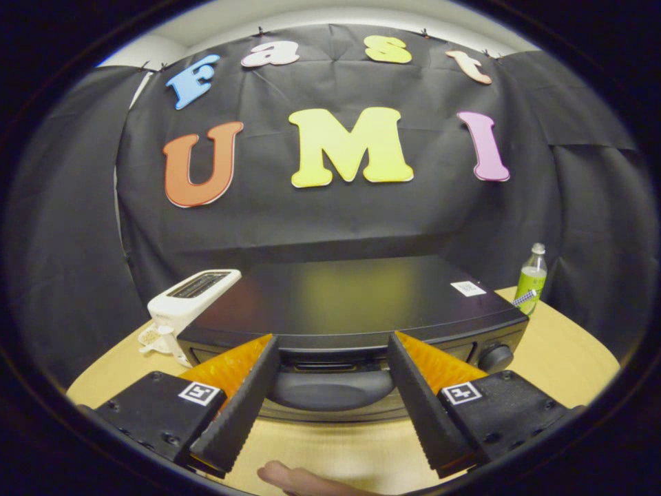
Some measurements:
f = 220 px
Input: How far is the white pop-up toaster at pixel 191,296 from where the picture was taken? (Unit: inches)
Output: 11.8 in
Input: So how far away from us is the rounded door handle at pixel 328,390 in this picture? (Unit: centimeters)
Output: 10.7 cm
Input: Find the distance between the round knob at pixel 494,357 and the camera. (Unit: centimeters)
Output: 12.4 cm
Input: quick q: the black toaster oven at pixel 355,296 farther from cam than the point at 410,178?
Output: no
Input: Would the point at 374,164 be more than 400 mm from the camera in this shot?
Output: yes
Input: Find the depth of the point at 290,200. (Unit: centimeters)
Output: 57.0 cm
